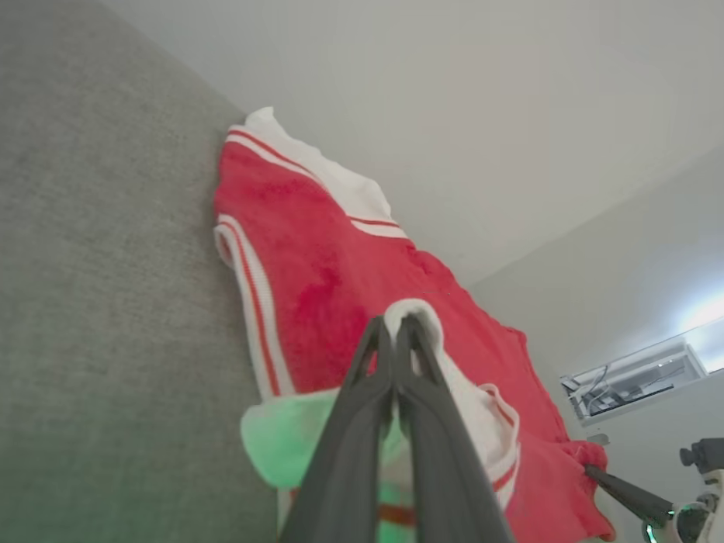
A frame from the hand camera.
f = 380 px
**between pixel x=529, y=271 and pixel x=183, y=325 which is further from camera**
Of pixel x=529, y=271 and pixel x=183, y=325, the one with the larger depth is pixel x=529, y=271.

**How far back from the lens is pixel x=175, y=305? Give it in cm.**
The z-distance from the camera to pixel x=175, y=305 is 14.9 cm.

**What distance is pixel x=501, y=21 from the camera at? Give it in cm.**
The distance from the camera to pixel x=501, y=21 comes out to 38.5 cm.

